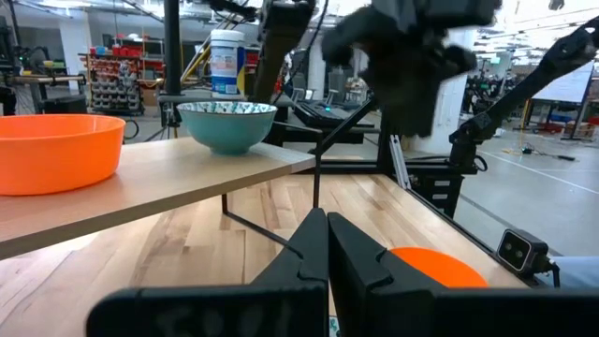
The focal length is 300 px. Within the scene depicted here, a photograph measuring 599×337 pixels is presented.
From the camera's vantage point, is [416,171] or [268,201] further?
[416,171]

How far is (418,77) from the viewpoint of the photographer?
272mm

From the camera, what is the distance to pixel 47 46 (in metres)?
3.406

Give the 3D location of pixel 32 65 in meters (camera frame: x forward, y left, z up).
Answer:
(3.120, 2.808, 1.108)

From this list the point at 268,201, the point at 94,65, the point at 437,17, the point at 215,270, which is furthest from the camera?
the point at 94,65

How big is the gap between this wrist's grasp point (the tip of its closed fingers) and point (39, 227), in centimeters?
20.3

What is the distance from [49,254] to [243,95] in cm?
45.2

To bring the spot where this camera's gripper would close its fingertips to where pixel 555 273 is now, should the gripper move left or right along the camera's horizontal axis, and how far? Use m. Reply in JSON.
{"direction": "right", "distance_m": 0.314}

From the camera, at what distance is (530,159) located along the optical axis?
3434 mm

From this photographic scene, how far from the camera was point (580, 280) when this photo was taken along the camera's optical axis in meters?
0.369

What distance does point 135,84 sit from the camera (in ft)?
11.645

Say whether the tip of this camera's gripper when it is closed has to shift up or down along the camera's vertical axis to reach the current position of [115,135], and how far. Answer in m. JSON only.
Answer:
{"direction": "up", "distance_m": 0.052}

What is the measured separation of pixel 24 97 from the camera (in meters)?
2.906

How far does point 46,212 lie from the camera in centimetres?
21.5

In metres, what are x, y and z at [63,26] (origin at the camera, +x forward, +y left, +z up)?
(3.420, 2.727, 1.654)

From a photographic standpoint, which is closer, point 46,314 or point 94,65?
point 46,314

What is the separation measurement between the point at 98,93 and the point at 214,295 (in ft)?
13.814

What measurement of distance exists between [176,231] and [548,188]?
3.302 m

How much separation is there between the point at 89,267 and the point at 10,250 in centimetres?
21.5

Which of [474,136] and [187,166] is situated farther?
[474,136]

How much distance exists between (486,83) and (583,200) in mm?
1749

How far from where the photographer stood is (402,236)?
1.551 feet

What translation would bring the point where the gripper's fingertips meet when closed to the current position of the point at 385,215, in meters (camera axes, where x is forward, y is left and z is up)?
(0.420, -0.135, -0.058)

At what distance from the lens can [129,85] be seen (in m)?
3.525

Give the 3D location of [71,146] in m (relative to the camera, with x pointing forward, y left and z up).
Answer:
(0.243, 0.187, 0.020)

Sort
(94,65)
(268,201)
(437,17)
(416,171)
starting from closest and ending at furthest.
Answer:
(437,17) < (268,201) < (416,171) < (94,65)

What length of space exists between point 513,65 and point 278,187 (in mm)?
4245
